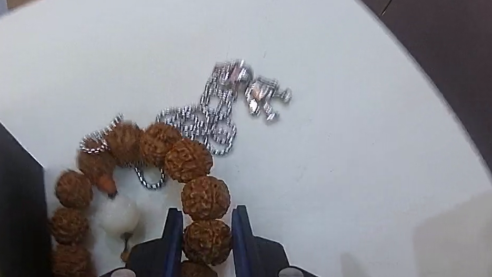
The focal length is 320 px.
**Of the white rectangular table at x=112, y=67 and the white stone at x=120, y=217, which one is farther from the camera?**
The white rectangular table.

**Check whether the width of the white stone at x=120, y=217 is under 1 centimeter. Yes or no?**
No.

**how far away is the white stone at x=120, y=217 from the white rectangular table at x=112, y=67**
Roughly 3.6 inches.

